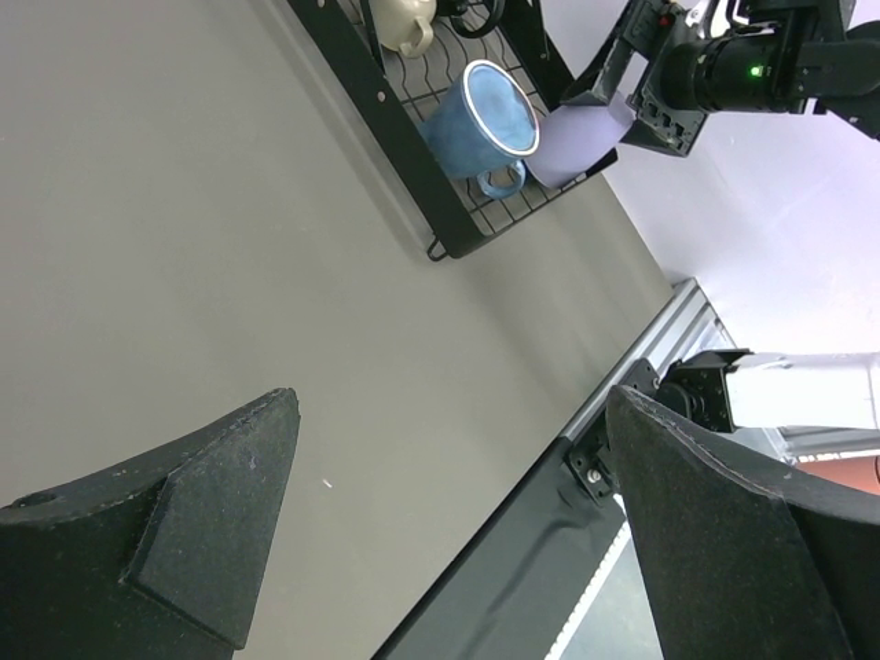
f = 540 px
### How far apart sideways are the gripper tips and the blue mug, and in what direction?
Right by 2.5 centimeters

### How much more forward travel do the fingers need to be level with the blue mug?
34.2 centimeters

